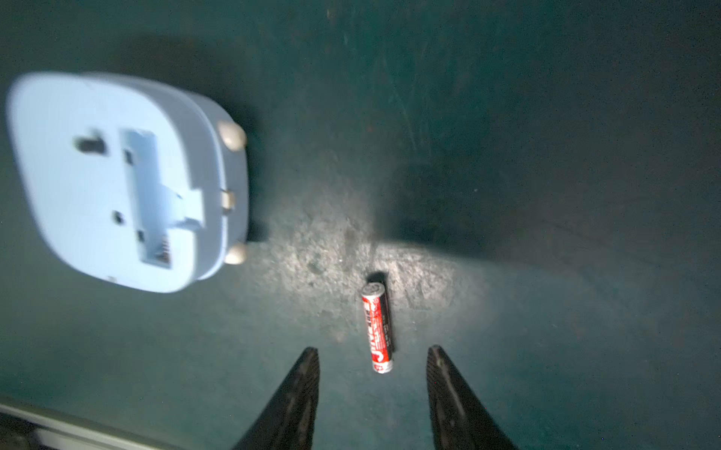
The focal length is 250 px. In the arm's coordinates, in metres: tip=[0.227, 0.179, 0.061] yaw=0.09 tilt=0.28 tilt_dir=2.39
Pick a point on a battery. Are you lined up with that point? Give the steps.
Battery: at (376, 327)
Spot straight below the gripper: (382, 297)
Error right in the image: about -0.003 m
Error up in the image: about -0.017 m
Image right, in the arm's axes = (cos(yaw), sin(yaw)) = (cos(0.09), sin(0.09)) = (0.996, 0.090)
Image up, in the arm's axes = (-sin(yaw), cos(yaw)) = (-0.090, 0.996)
Move = error right * image right + error up * image up = -0.003 * (0.996, 0.090) + (-0.017) * (-0.090, 0.996) = (-0.001, -0.017) m
New position = tip + move = (0.227, 0.179) + (-0.001, -0.017) = (0.226, 0.162) m
Distance to move = sqrt((-0.001)^2 + (-0.017)^2) = 0.017 m
Lined up (within 0.02 m)? 0.017 < 0.02, so yes
